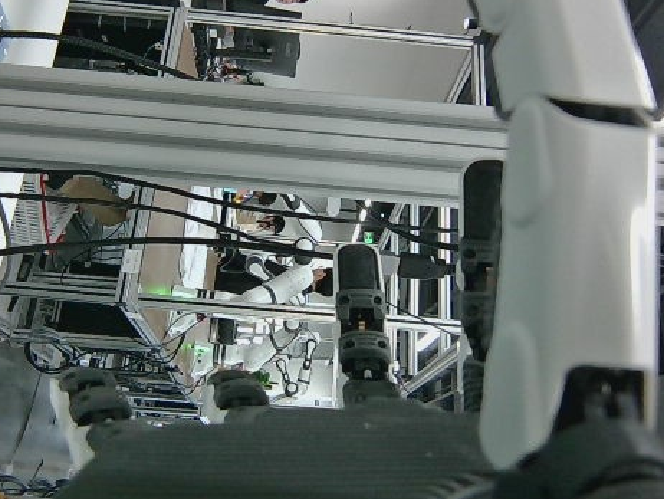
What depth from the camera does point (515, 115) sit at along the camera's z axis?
0.341 ft

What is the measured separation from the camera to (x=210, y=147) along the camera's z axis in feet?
1.329

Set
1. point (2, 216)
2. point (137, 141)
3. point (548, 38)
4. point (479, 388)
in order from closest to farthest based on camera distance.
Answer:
1. point (548, 38)
2. point (479, 388)
3. point (137, 141)
4. point (2, 216)

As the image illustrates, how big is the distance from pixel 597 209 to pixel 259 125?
1.098 feet

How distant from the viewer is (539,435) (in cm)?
8.7

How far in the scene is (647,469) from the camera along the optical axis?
0.079 meters

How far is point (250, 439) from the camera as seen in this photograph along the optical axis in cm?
10.1

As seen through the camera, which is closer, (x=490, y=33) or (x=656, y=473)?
(x=656, y=473)

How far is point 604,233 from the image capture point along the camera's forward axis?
90 mm

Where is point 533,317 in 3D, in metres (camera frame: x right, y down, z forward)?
(0.027, 0.009, 0.092)

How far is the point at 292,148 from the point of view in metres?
0.408

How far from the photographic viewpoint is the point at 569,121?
0.096 metres

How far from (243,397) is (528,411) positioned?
0.426 ft

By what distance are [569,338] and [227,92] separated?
35.7cm

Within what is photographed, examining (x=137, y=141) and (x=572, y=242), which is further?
(x=137, y=141)

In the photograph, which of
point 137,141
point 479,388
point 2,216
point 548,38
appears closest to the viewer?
point 548,38

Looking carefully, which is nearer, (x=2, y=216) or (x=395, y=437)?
(x=395, y=437)

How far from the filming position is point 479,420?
10.7 cm

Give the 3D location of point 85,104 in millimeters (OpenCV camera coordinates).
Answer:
(-151, -89, 400)

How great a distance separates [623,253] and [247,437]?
0.059 m

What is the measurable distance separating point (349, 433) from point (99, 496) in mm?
38

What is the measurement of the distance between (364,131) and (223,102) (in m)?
0.091

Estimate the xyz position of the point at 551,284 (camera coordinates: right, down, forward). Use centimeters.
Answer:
(2.9, 0.5, 9.1)
